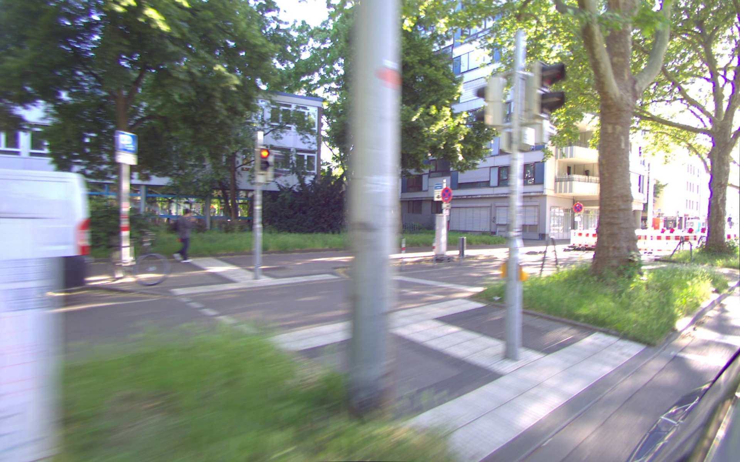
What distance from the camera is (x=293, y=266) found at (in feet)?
37.6

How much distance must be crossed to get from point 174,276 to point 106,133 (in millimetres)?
9178

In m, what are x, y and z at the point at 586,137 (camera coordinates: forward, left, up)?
(33.96, -19.60, 7.64)

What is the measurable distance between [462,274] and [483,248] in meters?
9.98

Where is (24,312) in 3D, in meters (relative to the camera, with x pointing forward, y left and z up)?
(5.90, 5.25, -1.27)

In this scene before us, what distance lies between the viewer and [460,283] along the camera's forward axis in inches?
352

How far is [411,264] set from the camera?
1344 centimetres

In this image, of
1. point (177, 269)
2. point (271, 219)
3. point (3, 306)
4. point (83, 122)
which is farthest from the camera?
point (271, 219)

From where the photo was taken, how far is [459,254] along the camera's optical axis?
14.2 meters

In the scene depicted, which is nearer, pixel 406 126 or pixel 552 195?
pixel 406 126

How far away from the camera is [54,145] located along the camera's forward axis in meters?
14.4

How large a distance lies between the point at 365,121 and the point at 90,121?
15656mm

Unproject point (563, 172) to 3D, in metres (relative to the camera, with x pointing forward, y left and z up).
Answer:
(31.71, -16.45, 4.34)

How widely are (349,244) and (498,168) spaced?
22334mm

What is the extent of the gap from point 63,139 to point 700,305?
19.3m

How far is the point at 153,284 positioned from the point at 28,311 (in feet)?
7.63

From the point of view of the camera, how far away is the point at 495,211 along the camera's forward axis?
3488 cm

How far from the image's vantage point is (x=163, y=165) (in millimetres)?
17303

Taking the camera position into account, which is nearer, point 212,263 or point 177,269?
point 177,269

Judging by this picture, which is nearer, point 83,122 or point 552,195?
point 83,122

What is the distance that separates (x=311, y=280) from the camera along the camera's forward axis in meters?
9.28

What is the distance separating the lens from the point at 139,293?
756 centimetres

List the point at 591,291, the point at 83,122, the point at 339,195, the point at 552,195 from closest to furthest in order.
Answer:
the point at 591,291
the point at 83,122
the point at 339,195
the point at 552,195
